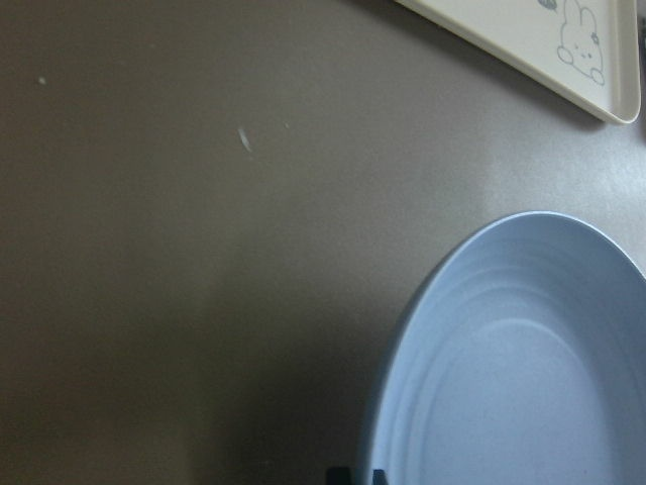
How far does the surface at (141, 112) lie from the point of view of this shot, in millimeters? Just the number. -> 180
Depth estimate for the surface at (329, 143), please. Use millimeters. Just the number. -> 221
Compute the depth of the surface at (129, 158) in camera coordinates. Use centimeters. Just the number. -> 17.5
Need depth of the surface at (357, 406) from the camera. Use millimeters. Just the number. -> 208
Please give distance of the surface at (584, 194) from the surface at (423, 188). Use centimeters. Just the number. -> 14.6
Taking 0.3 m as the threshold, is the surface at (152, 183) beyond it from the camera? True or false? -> False.
